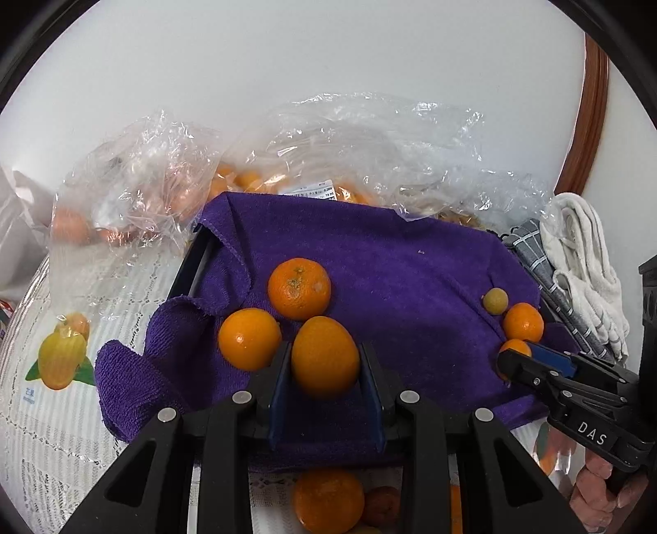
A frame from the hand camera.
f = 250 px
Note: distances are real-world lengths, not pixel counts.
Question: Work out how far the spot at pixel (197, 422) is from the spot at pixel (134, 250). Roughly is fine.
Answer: 19 centimeters

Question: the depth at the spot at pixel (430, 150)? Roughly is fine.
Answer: 26 centimeters

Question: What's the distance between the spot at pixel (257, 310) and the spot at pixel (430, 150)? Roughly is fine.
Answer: 28 centimeters

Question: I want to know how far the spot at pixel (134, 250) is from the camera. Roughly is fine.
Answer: 18 centimeters

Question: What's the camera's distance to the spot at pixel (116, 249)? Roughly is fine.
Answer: 18 centimeters

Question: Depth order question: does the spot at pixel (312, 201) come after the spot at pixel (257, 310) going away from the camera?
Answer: Yes

